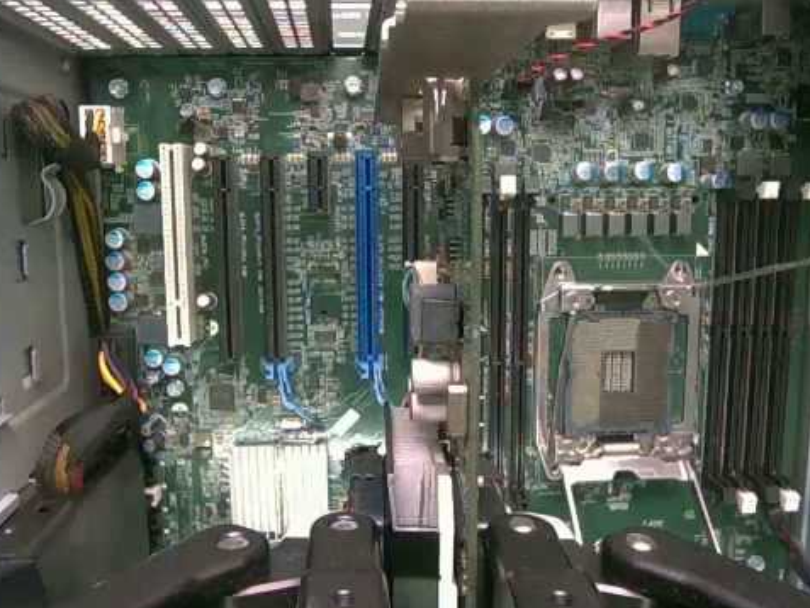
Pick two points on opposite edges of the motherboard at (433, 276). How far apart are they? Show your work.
Physical size ≈ 31.8 cm
Endpoints: (105, 261), (805, 295)
Size in pixels = √((805 - 105)² + (295 - 261)²) = 701 px
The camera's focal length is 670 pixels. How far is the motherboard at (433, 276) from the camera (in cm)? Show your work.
Distance from the camera = focal length · physical size / size in pixels = 670 · 31.8 / 701 = 30.4 cm
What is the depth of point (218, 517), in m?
0.307
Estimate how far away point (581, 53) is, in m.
0.288
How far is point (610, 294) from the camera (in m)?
0.304
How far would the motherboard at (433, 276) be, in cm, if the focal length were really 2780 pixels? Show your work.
Distance from the camera = focal length · physical size / size in pixels = 2780 · 31.8 / 701 = 126.1 cm
